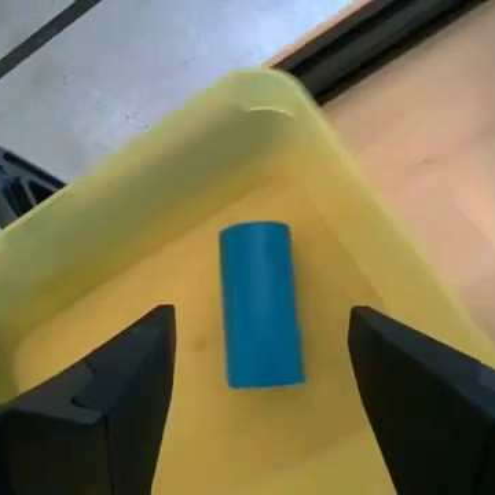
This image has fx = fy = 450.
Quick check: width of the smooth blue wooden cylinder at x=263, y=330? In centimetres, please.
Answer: ~2.7 cm
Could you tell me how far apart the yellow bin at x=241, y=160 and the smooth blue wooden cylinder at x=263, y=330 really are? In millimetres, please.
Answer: ~67 mm
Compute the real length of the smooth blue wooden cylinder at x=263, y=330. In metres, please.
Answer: ~0.060 m
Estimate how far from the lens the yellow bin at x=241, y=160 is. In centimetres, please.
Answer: ~17.6 cm
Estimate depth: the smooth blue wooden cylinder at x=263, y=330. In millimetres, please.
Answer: ~162 mm
